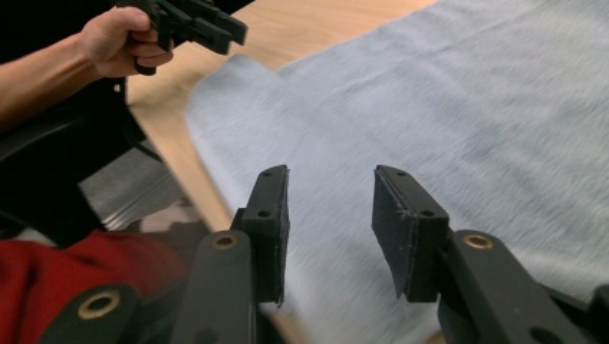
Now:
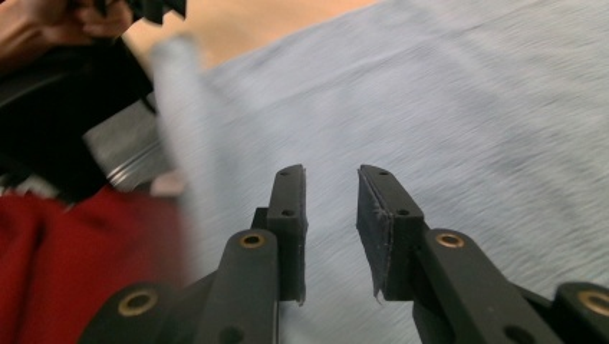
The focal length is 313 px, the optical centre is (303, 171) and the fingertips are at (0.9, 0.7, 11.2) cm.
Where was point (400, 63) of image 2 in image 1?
[384, 81]
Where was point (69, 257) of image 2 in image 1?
[61, 293]
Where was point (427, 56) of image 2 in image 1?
[407, 73]
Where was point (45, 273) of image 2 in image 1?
[37, 310]
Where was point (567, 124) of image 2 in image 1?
[523, 118]
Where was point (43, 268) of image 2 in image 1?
[36, 306]
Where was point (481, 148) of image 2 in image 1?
[456, 142]
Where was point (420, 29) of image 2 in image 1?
[400, 52]
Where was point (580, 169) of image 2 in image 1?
[535, 154]
